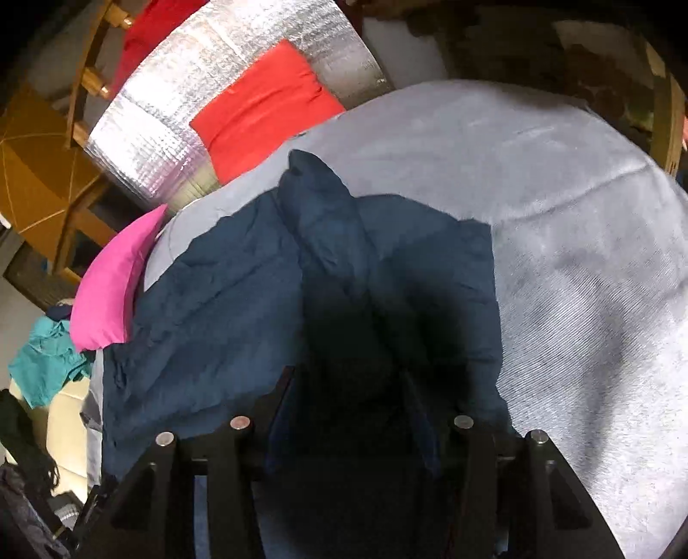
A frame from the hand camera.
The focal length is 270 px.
<question>Has the spot at (439,336) got more than 0.069 m of space between it and the camera?
Options: No | Yes</question>
<answer>Yes</answer>
<question>Let me know the depth of the spot at (542,227).
Options: 0.142 m | 0.210 m</question>
<answer>0.142 m</answer>
<question>Which of the spot at (545,450) and the spot at (551,432) is at the greater distance from the camera?
Options: the spot at (545,450) | the spot at (551,432)</question>
<answer>the spot at (551,432)</answer>
